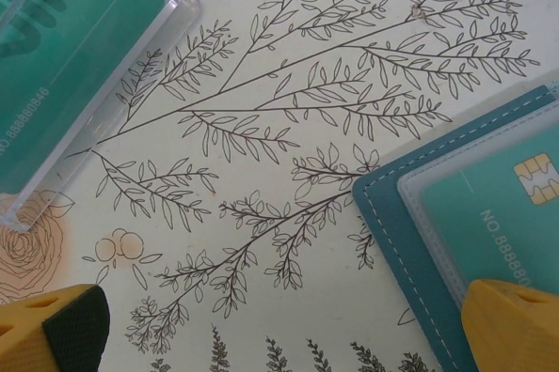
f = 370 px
What is the lateral distance, with direction, from the gripper tips to the teal card at (505, 217)?
=> Right: 5.7 centimetres
how far till the fingertips are even with the teal card at (505, 217)
=> 1.1 centimetres
Tell me whether the teal card at (505, 217) is above or below the gripper axis in the wrist view, and how far.
=> Up: 1.8 centimetres
